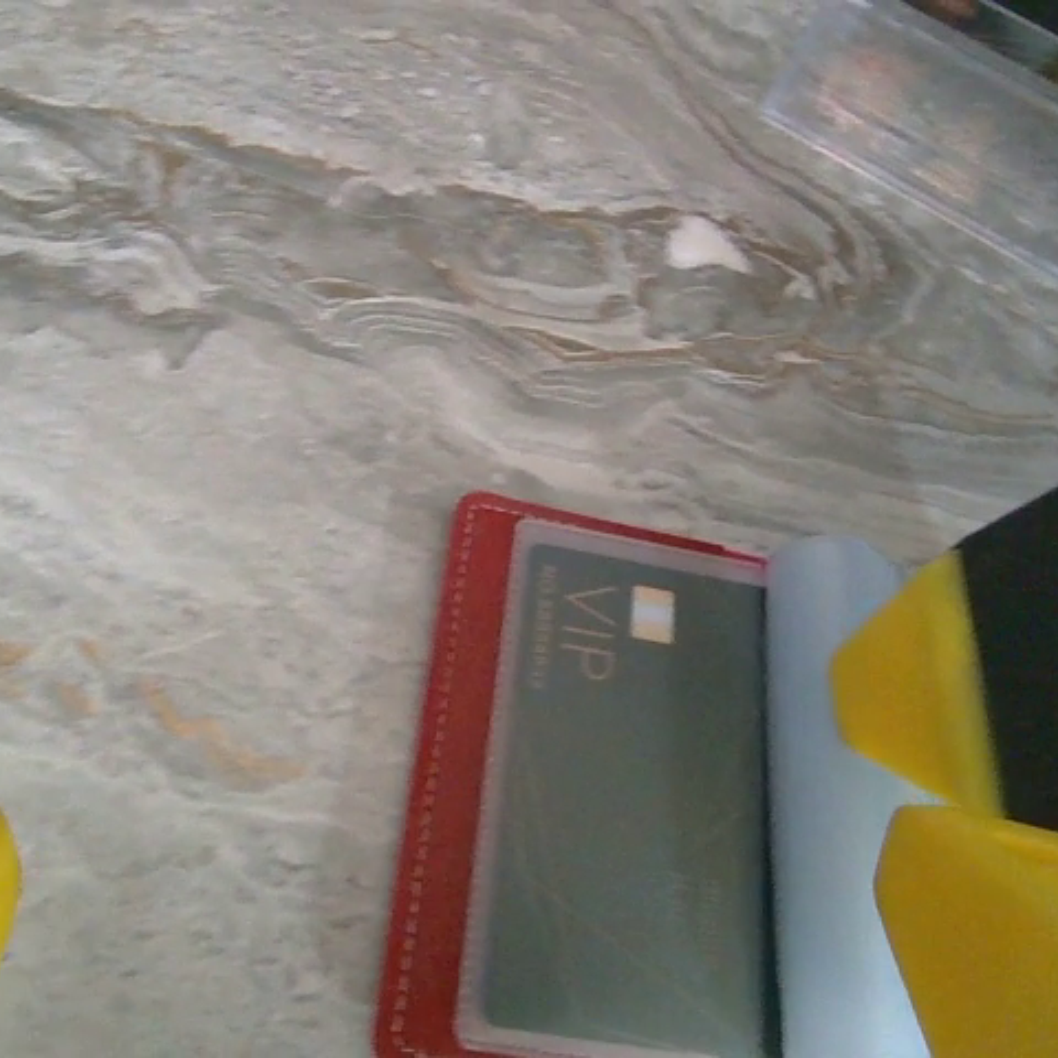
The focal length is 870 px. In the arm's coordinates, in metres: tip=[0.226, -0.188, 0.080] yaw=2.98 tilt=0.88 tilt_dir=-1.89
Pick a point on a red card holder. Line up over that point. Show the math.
Red card holder: pixel (415, 1019)
Going straight down, the gripper lands at: (378, 880)
Offset right in the image ≈ 0.007 m
Offset up in the image ≈ -0.021 m
Image right, in the arm's axes = (cos(yaw), sin(yaw)) = (cos(2.98), sin(2.98)) = (-0.987, 0.161)
Image up, in the arm's axes = (-sin(yaw), cos(yaw)) = (-0.161, -0.987)
Move = offset right · image right + offset up · image up = 0.007 · (-0.987, 0.161) + (-0.021) · (-0.161, -0.987) = (-0.004, 0.022) m
New position = tip + move = (0.226, -0.188) + (-0.004, 0.022) = (0.222, -0.166) m
Length of the move = √((-0.004)² + 0.022²) = 0.022 m
Already lined up (within 0.02 m)? 0.022 ≥ 0.02, so no
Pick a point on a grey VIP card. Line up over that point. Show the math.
Grey VIP card: pixel (616, 915)
Going straight down, the gripper lands at: (378, 880)
Offset right in the image ≈ 0.041 m
Offset up in the image ≈ -0.005 m
Image right, in the arm's axes = (cos(yaw), sin(yaw)) = (cos(2.98), sin(2.98)) = (-0.987, 0.161)
Image up, in the arm's axes = (-sin(yaw), cos(yaw)) = (-0.161, -0.987)
Move = offset right · image right + offset up · image up = 0.041 · (-0.987, 0.161) + (-0.005) · (-0.161, -0.987) = (-0.040, 0.012) m
New position = tip + move = (0.226, -0.188) + (-0.040, 0.012) = (0.186, -0.176) m
Length of the move = √((-0.040)² + 0.012²) = 0.042 m
Already lined up (within 0.02 m)? 0.042 ≥ 0.02, so no
